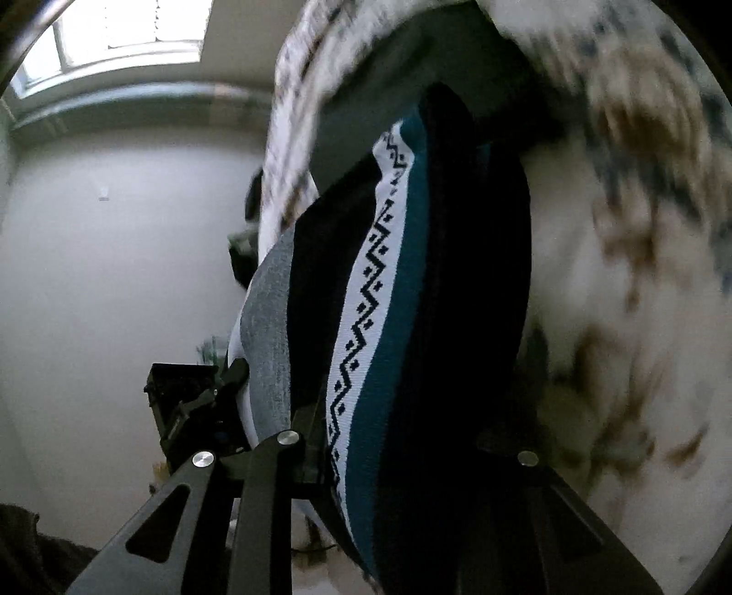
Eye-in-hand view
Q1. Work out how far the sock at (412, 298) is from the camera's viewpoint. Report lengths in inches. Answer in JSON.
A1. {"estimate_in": 2.4}

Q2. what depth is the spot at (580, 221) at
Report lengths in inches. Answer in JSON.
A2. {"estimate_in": 5.5}

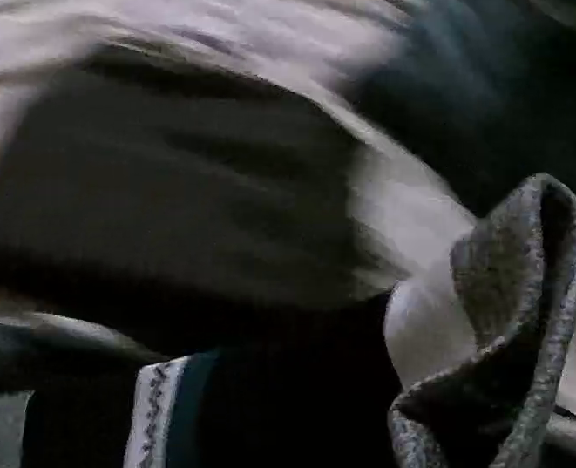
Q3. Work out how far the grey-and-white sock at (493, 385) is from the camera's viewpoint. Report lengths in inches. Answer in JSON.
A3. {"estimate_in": 3.6}

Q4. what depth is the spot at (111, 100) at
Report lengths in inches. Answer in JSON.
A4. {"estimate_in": 13.6}

